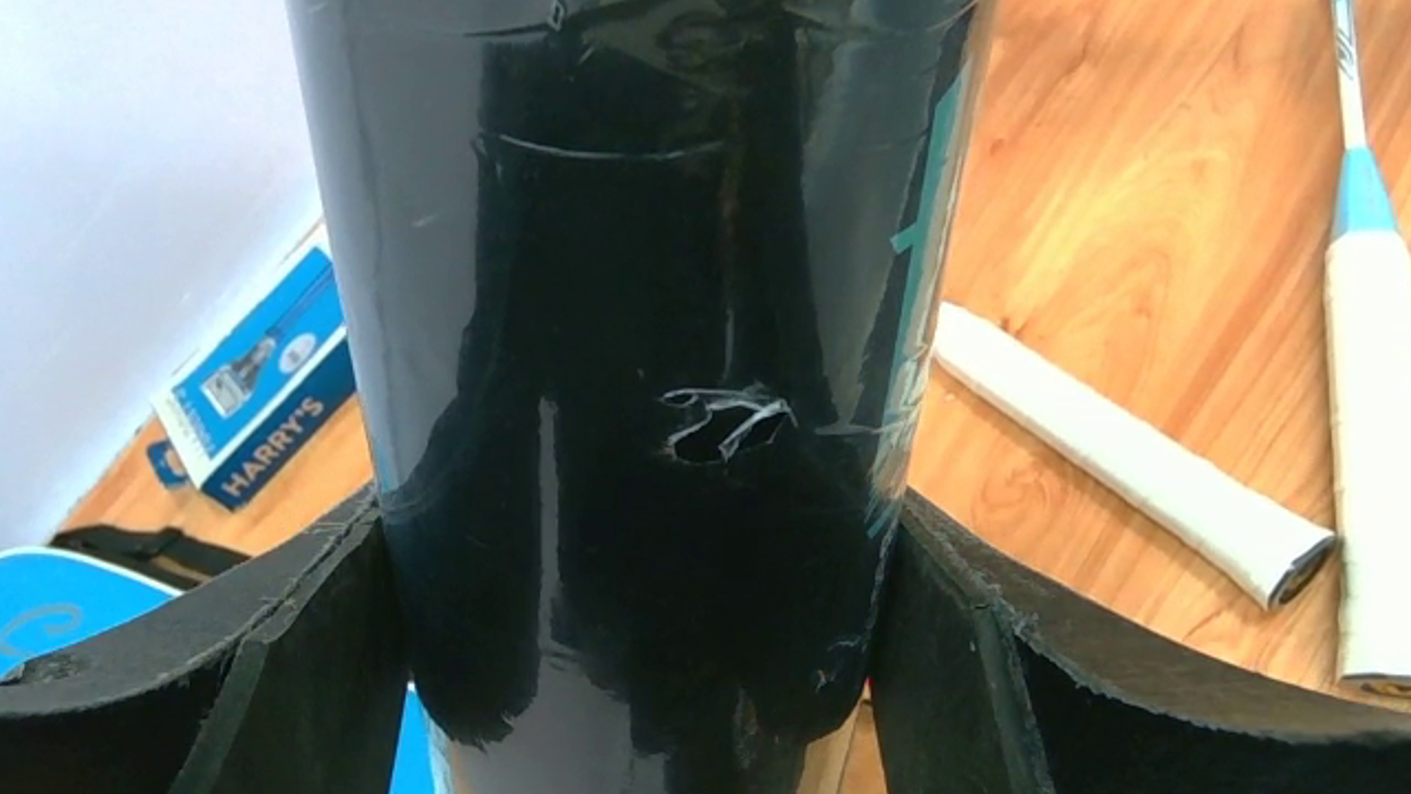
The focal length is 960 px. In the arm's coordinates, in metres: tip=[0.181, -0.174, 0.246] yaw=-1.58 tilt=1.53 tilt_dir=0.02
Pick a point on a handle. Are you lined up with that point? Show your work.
Handle: pixel (1403, 656)
Spot straight below the gripper: (643, 489)
Offset right in the picture ≈ 0.133 m
Offset up in the picture ≈ 0.022 m (measured parallel to the ground, though from here the point appears below the landing spot)
Picture right, in the arm's axes = (cos(yaw), sin(yaw)) = (cos(-1.58), sin(-1.58)) = (-0.009, -1.000)
Picture up, in the arm's axes = (-sin(yaw), cos(yaw)) = (1.000, -0.009)
Move = offset right * picture right + offset up * picture up = 0.133 * (-0.009, -1.000) + 0.022 * (1.000, -0.009) = (0.021, -0.133) m
New position = tip + move = (0.181, -0.174) + (0.021, -0.133) = (0.202, -0.307) m
Distance to move = sqrt(0.021^2 + (-0.133)^2) = 0.135 m
Lined up (within 0.02 m)? 0.135 >= 0.02, so no
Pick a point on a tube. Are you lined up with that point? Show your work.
Tube: pixel (631, 31)
Spot straight below the gripper: (643, 489)
Offset right in the picture ≈ 0.040 m
Offset up in the picture ≈ -0.011 m (measured parallel to the ground, though from here the point appears above the landing spot)
Picture right, in the arm's axes = (cos(yaw), sin(yaw)) = (cos(-1.58), sin(-1.58)) = (-0.009, -1.000)
Picture up, in the arm's axes = (-sin(yaw), cos(yaw)) = (1.000, -0.009)
Move = offset right * picture right + offset up * picture up = 0.040 * (-0.009, -1.000) + (-0.011) * (1.000, -0.009) = (-0.011, -0.040) m
New position = tip + move = (0.181, -0.174) + (-0.011, -0.040) = (0.170, -0.214) m
Distance to move = sqrt((-0.011)^2 + (-0.040)^2) = 0.041 m
Lined up (within 0.02 m)? 0.041 >= 0.02, so no
